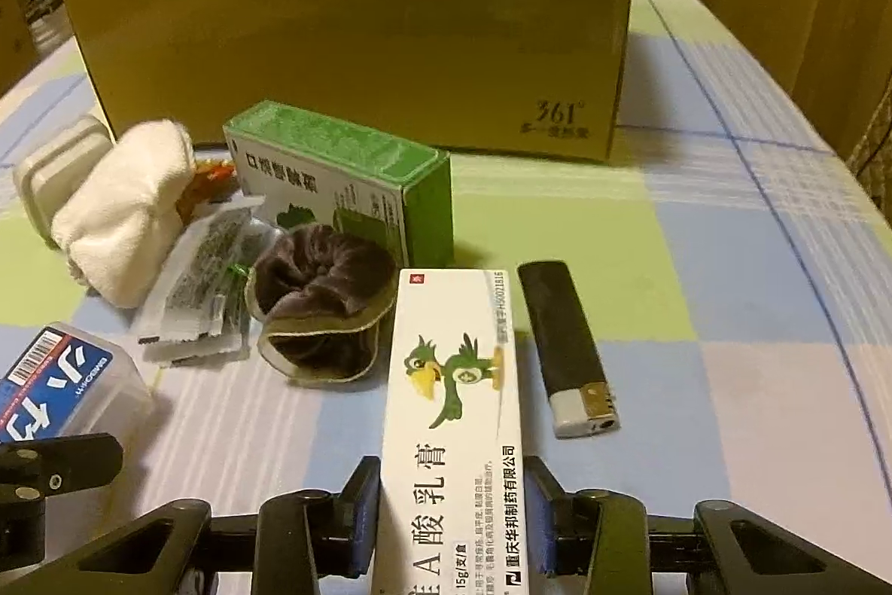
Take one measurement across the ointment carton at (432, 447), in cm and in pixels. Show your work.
Physical size ~ 3.5 cm
Endpoints: (382, 447), (522, 447)
Size in the image = 522 - 382 = 140 px
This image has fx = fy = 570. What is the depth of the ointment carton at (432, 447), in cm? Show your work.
Depth = focal length * physical size / size in the image = 570 * 3.5 / 140 = 14.2 cm
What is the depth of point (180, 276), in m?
0.223
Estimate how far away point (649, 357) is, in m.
0.215
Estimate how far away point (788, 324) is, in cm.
22.3
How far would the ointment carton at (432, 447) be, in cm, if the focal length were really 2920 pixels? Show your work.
Depth = focal length * physical size / size in the image = 2920 * 3.5 / 140 = 73.0 cm
